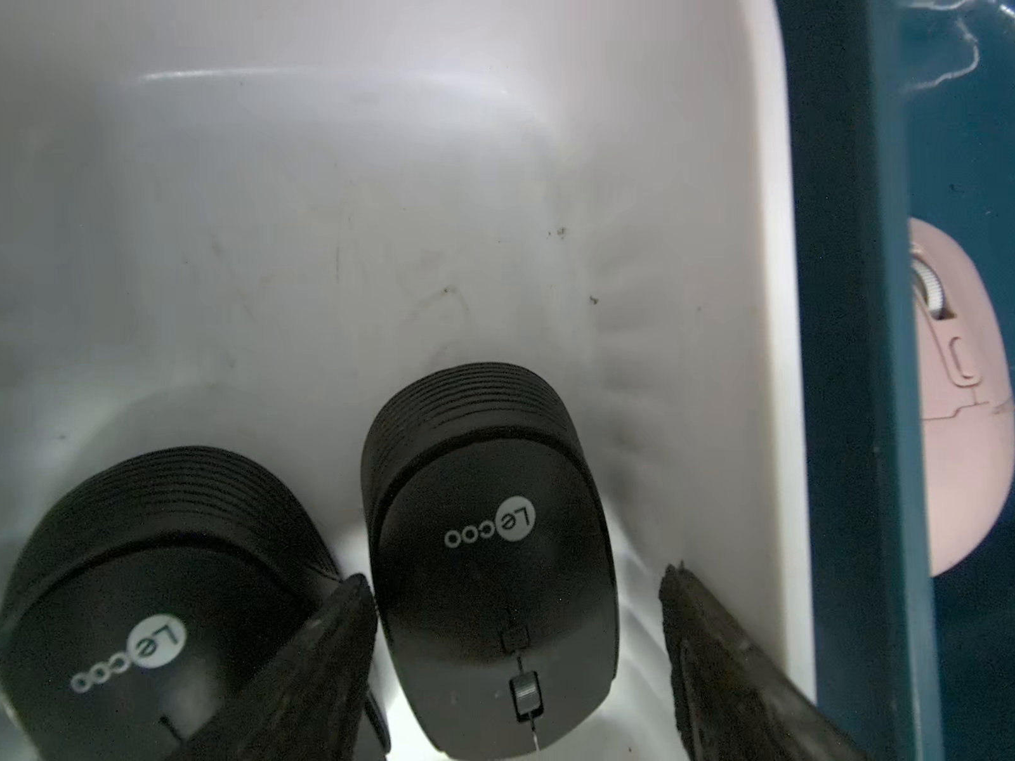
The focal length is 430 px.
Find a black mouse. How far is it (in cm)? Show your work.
Pixel: (489, 537)
Edges: (374, 587), (607, 533)
Apparent size = √((607 − 374)² + (587 − 533)²) = 239 px
True size ≈ 5.4 cm
Depth = focal length × true size / apparent size = 430 × 5.4 / 239 = 9.7 cm
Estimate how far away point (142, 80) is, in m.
0.098
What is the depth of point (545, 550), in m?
0.096
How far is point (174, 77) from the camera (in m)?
0.100
